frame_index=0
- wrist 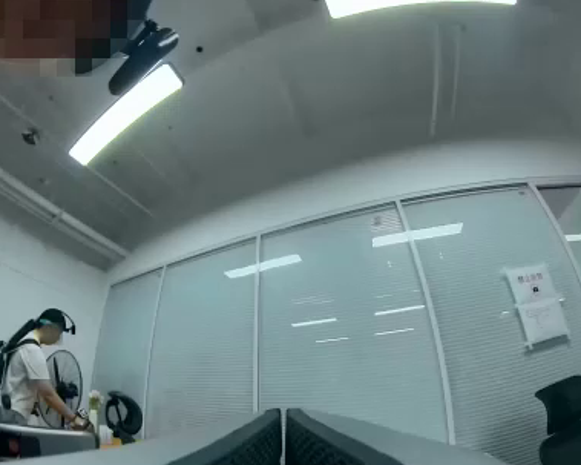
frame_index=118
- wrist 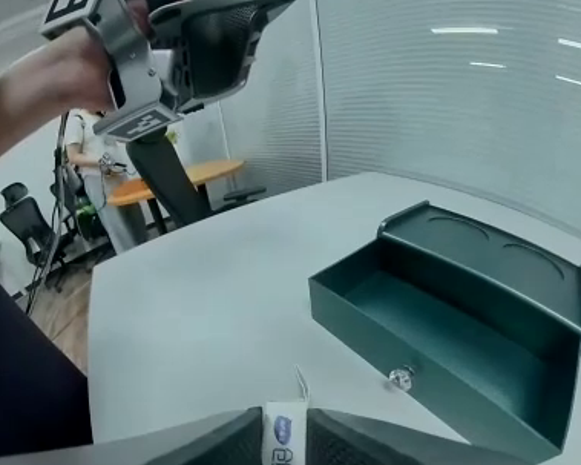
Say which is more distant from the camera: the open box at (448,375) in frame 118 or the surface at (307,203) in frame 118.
The surface at (307,203) in frame 118.
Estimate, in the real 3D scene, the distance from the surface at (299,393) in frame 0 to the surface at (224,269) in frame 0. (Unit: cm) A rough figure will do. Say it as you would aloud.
One hundred twenty-seven centimetres.
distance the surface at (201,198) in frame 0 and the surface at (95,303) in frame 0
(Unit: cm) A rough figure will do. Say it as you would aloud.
Two hundred ten centimetres.
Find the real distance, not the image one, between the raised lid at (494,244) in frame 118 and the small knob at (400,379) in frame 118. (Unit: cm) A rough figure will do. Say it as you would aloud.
Twenty-three centimetres.
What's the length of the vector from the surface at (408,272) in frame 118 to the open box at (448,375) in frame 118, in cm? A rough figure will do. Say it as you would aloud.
Eighteen centimetres.
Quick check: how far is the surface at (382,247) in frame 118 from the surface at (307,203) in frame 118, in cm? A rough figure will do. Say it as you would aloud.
Thirty-eight centimetres.
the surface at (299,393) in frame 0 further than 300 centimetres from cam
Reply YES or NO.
NO.
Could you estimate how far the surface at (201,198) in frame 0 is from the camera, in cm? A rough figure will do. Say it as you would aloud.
Two hundred eighty-nine centimetres.
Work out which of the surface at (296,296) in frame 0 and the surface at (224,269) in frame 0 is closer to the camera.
The surface at (296,296) in frame 0.
